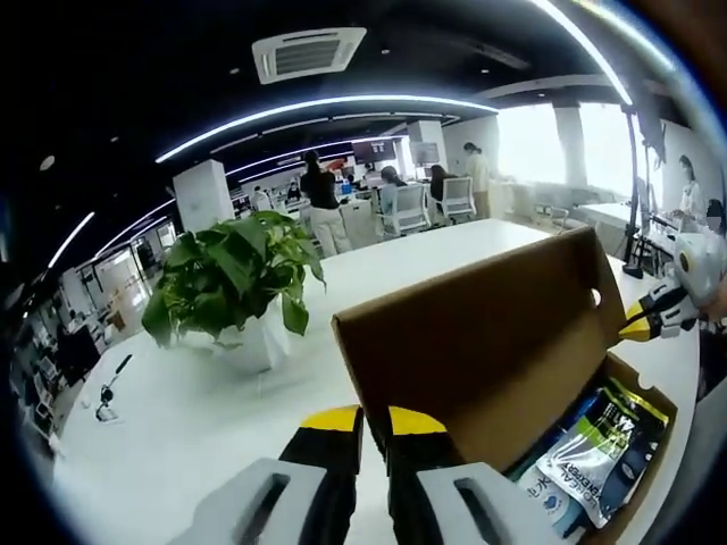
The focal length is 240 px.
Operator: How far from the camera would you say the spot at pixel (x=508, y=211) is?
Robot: 11.9 feet
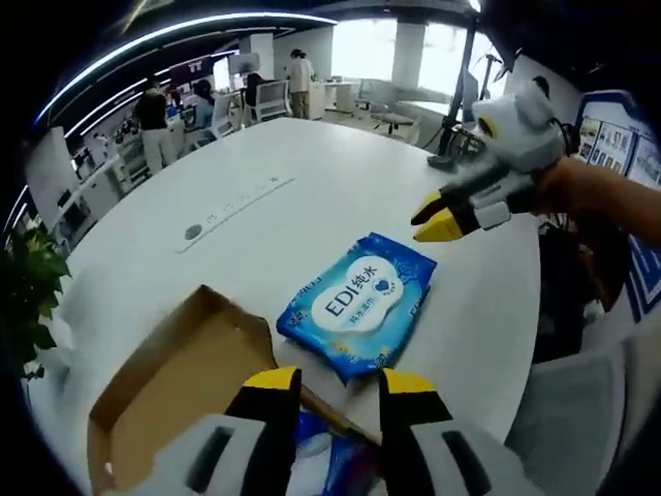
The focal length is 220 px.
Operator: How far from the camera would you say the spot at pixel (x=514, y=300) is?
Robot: 0.9 feet
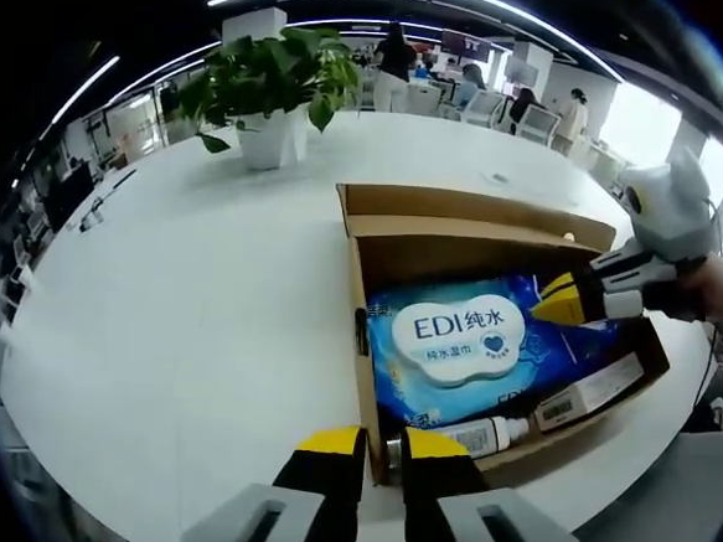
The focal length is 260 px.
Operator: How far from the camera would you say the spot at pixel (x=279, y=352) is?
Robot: 0.7 feet
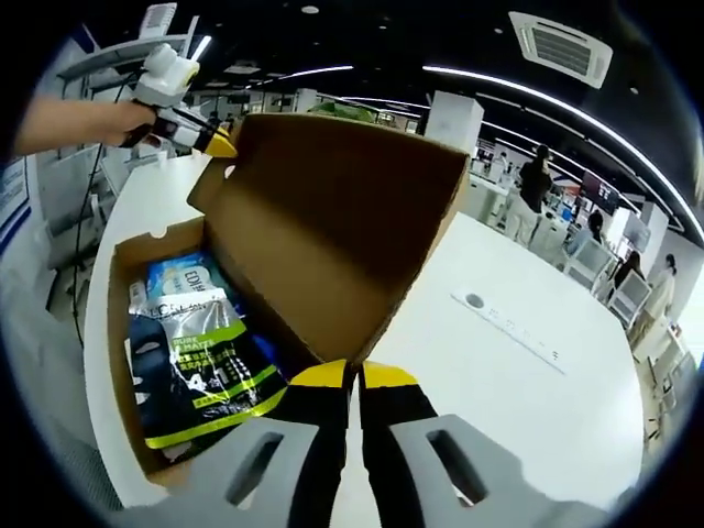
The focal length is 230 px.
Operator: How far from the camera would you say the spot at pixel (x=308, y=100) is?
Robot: 17.2 feet
